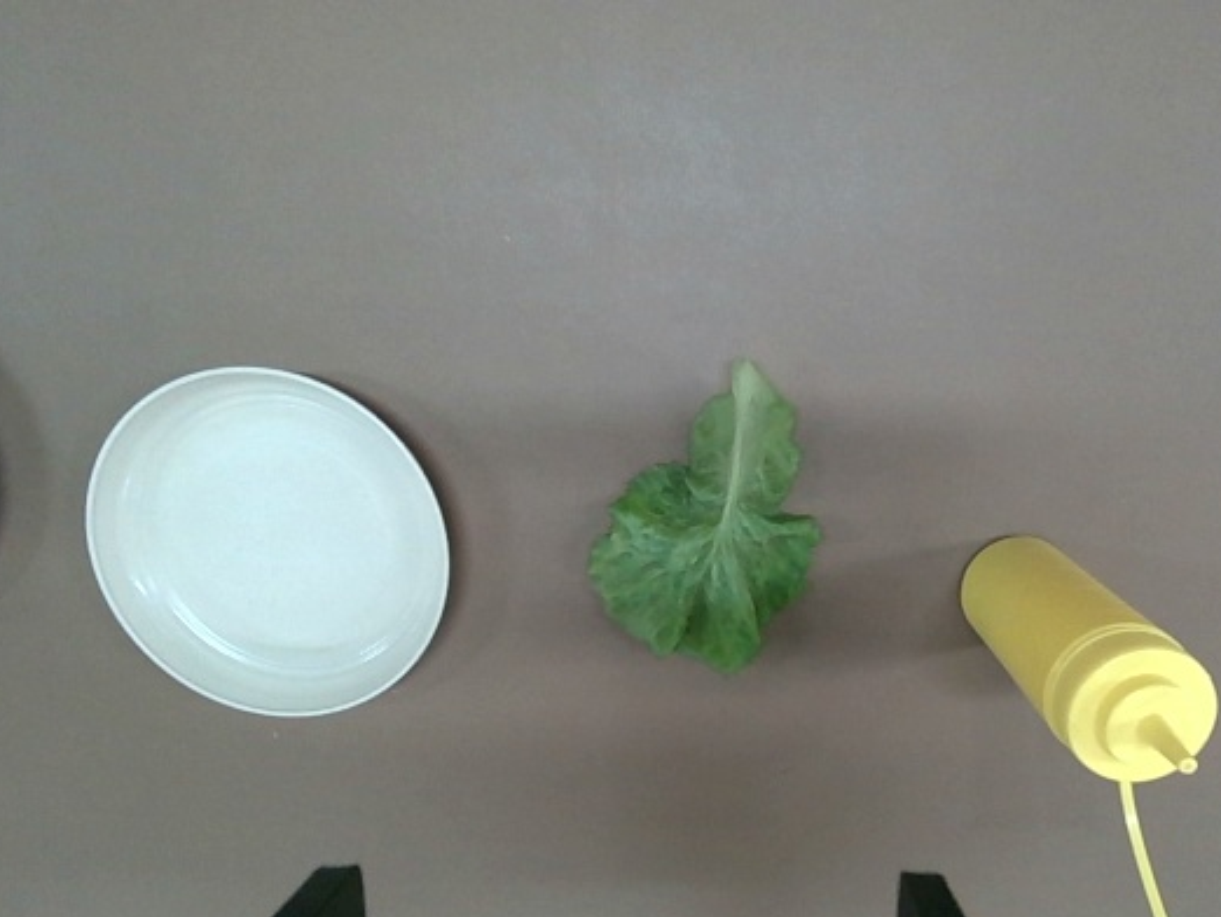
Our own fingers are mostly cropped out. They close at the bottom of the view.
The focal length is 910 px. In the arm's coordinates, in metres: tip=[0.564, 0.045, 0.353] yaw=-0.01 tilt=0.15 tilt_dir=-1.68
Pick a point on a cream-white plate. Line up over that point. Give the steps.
Cream-white plate: pixel (270, 536)
Where the gripper would land: (683, 508)
Error right in the picture ≈ -0.235 m
Error up in the picture ≈ -0.014 m
Picture right, in the arm's axes = (cos(yaw), sin(yaw)) = (cos(-0.01), sin(-0.01)) = (1.000, -0.010)
Picture up, in the arm's axes = (-sin(yaw), cos(yaw)) = (0.010, 1.000)
Move = error right * picture right + error up * picture up = -0.235 * (1.000, -0.010) + (-0.014) * (0.010, 1.000) = (-0.235, -0.012) m
Goal = tip + move = (0.564, 0.045) + (-0.235, -0.012) = (0.329, 0.033) m
Length of the move = sqrt((-0.235)^2 + (-0.012)^2) = 0.235 m
Lined up to begin with (within 0.02 m)? 0.235 >= 0.02, so no
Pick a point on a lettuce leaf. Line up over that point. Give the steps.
Lettuce leaf: pixel (709, 532)
Where the gripper would land: (683, 508)
Error right in the picture ≈ 0.014 m
Error up in the picture ≈ -0.011 m
Picture right, in the arm's axes = (cos(yaw), sin(yaw)) = (cos(-0.01), sin(-0.01)) = (1.000, -0.010)
Picture up, in the arm's axes = (-sin(yaw), cos(yaw)) = (0.010, 1.000)
Move = error right * picture right + error up * picture up = 0.014 * (1.000, -0.010) + (-0.011) * (0.010, 1.000) = (0.014, -0.011) m
Goal = tip + move = (0.564, 0.045) + (0.014, -0.011) = (0.578, 0.034) m
Length of the move = sqrt(0.014^2 + (-0.011)^2) = 0.018 m
Lined up to begin with (within 0.02 m)? 0.018 < 0.02, so yes
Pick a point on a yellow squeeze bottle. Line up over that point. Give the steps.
Yellow squeeze bottle: pixel (1086, 656)
Where the gripper would land: (683, 508)
Error right in the picture ≈ 0.167 m
Error up in the picture ≈ -0.032 m
Picture right, in the arm's axes = (cos(yaw), sin(yaw)) = (cos(-0.01), sin(-0.01)) = (1.000, -0.010)
Picture up, in the arm's axes = (-sin(yaw), cos(yaw)) = (0.010, 1.000)
Move = error right * picture right + error up * picture up = 0.167 * (1.000, -0.010) + (-0.032) * (0.010, 1.000) = (0.167, -0.034) m
Goal = tip + move = (0.564, 0.045) + (0.167, -0.034) = (0.731, 0.011) m
Length of the move = sqrt(0.167^2 + (-0.034)^2) = 0.170 m
Lined up to begin with (within 0.02 m)? 0.170 >= 0.02, so no
